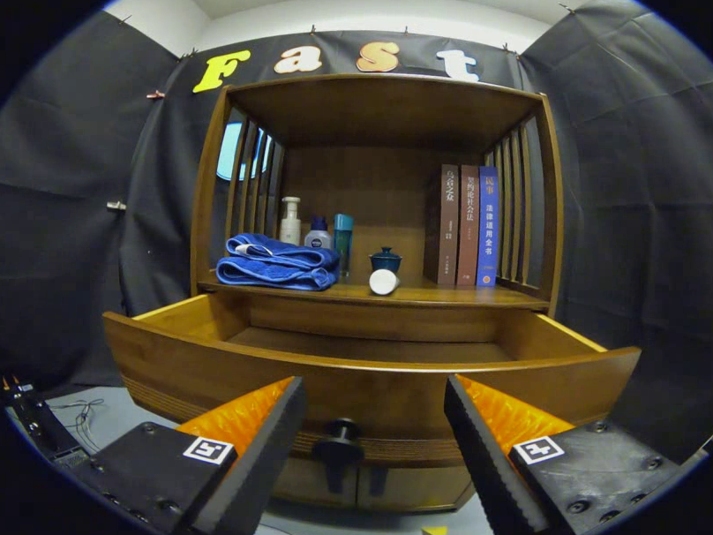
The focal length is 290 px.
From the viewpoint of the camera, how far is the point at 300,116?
1.750 ft

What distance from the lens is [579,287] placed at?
0.810 metres

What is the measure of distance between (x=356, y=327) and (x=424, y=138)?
1.702 ft

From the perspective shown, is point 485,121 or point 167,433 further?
point 485,121

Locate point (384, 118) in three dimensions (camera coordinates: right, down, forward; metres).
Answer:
(0.053, -0.361, 0.535)

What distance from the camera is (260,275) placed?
40.1 cm

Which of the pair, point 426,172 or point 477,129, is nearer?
point 477,129

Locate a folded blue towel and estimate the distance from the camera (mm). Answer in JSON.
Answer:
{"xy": [277, 255], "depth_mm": 433}

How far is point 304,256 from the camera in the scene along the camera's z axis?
17.33 inches

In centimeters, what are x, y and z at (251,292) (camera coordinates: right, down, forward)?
(-14.8, 4.0, 38.9)

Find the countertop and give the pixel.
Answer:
[424, 294]

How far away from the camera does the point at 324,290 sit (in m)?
0.415

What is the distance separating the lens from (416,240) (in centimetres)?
70.8

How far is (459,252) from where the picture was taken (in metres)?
0.537

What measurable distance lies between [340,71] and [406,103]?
3.030 ft

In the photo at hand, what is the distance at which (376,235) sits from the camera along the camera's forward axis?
0.718m

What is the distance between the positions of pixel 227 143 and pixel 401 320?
112.4 centimetres

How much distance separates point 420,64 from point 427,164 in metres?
0.885

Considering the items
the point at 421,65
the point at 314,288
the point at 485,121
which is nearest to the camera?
the point at 314,288

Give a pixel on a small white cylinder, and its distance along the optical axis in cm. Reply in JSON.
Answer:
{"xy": [383, 282], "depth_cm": 41.2}
